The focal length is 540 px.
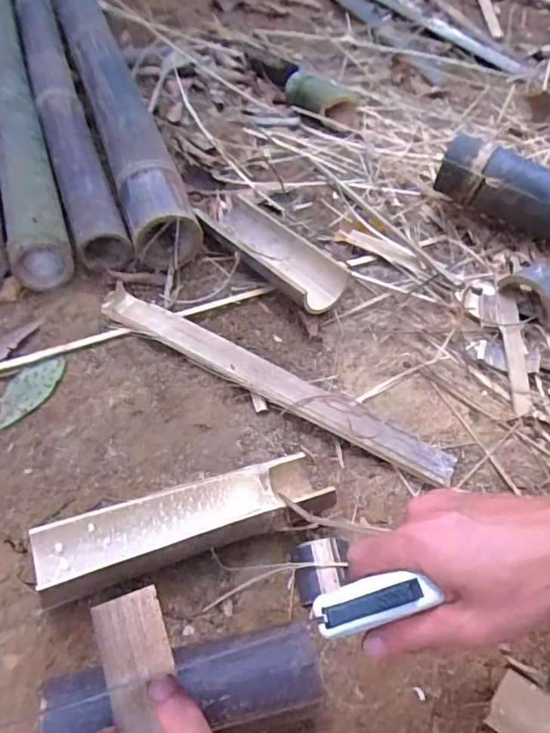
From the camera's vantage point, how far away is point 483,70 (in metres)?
1.205

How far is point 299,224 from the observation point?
793mm

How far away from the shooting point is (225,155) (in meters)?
0.945

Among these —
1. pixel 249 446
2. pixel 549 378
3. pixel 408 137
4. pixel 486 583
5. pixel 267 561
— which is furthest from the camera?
pixel 408 137

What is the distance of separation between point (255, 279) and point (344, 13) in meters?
1.175

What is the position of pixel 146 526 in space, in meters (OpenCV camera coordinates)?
(-0.110, 0.137, 0.467)

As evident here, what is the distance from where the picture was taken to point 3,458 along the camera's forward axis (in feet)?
1.716

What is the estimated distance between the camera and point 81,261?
666mm

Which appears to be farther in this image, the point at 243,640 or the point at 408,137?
the point at 408,137

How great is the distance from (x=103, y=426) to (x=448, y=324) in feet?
1.372

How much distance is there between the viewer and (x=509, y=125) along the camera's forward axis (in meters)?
1.009

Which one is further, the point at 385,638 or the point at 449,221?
the point at 449,221

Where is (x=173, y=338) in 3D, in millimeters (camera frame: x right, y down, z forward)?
(-115, -32, 615)

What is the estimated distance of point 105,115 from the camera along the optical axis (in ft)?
2.655

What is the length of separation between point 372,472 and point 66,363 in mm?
351

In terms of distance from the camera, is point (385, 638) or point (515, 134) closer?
point (385, 638)

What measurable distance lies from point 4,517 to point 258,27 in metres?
1.352

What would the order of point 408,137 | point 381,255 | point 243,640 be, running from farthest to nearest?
point 408,137, point 381,255, point 243,640

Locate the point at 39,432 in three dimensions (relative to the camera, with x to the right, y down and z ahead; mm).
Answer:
(-234, 66, 541)

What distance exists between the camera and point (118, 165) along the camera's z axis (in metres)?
0.725

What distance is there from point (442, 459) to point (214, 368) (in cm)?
25.7

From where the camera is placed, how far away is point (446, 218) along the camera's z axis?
0.809 meters

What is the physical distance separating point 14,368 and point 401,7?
4.952 feet
